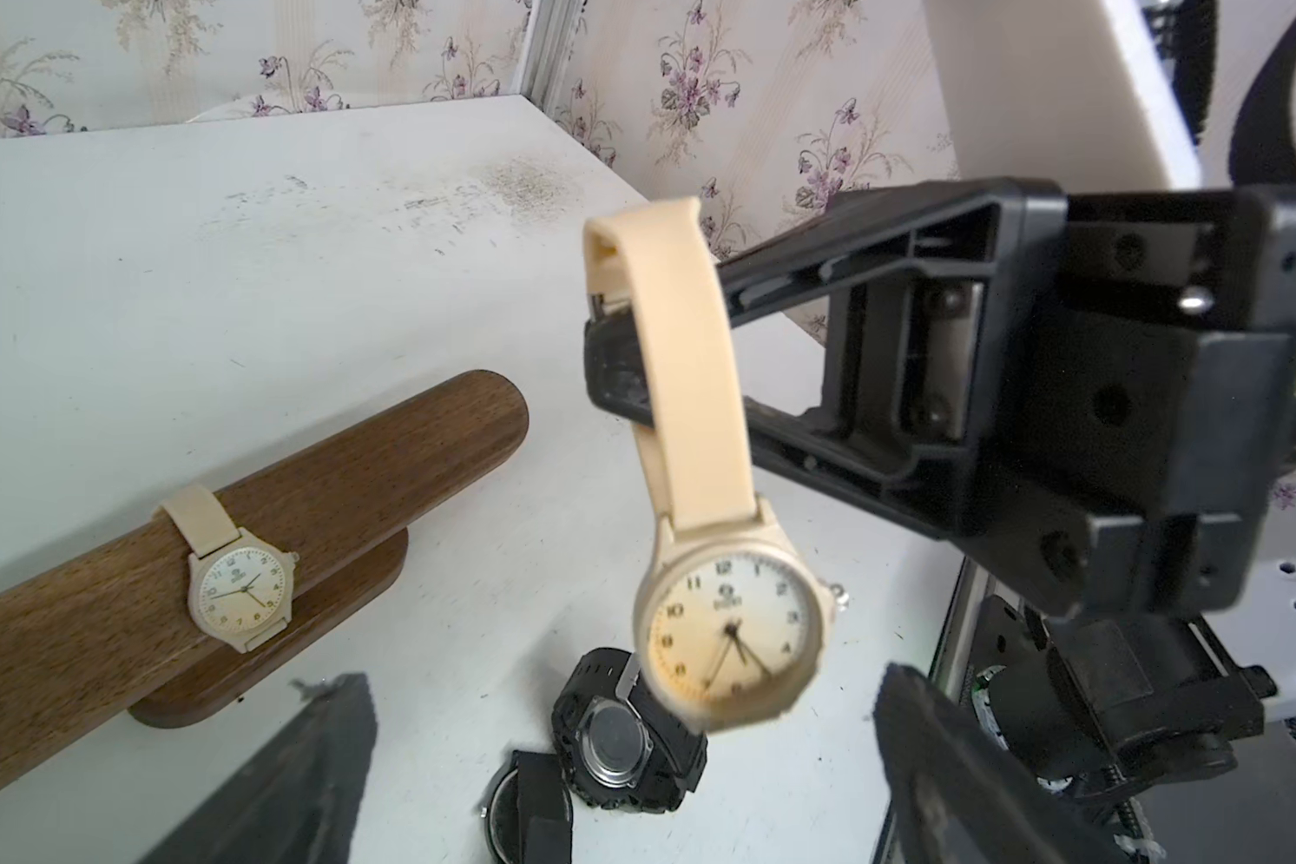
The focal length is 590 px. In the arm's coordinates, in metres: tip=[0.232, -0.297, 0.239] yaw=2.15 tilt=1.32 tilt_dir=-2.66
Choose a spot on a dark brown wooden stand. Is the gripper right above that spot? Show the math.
Dark brown wooden stand: at (34, 631)
Going straight down, the gripper lands at: (631, 699)
Gap right in the image ≈ -0.150 m
Gap up in the image ≈ 0.049 m
Image right, in the arm's axes = (cos(yaw), sin(yaw)) = (cos(2.15), sin(2.15)) = (-0.547, 0.837)
Image up, in the arm's axes = (-sin(yaw), cos(yaw)) = (-0.837, -0.547)
Move = gap right × image right + gap up × image up = -0.150 × (-0.547, 0.837) + 0.049 × (-0.837, -0.547) = (0.041, -0.152) m
Target = tip + move = (0.232, -0.297) + (0.041, -0.152) = (0.273, -0.449) m
Distance to move = √(0.041² + (-0.152)²) = 0.157 m
Lined up (within 0.02 m)? 0.157 ≥ 0.02, so no
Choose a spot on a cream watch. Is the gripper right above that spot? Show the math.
Cream watch: at (241, 577)
Going straight down, the gripper lands at: (631, 699)
Gap right in the image ≈ -0.100 m
Gap up in the image ≈ 0.074 m
Image right, in the arm's axes = (cos(yaw), sin(yaw)) = (cos(2.15), sin(2.15)) = (-0.547, 0.837)
Image up, in the arm's axes = (-sin(yaw), cos(yaw)) = (-0.837, -0.547)
Move = gap right × image right + gap up × image up = -0.100 × (-0.547, 0.837) + 0.074 × (-0.837, -0.547) = (-0.007, -0.124) m
Target = tip + move = (0.232, -0.297) + (-0.007, -0.124) = (0.225, -0.421) m
Distance to move = √((-0.007)² + (-0.124)²) = 0.124 m
Lined up (within 0.02 m)? 0.124 ≥ 0.02, so no
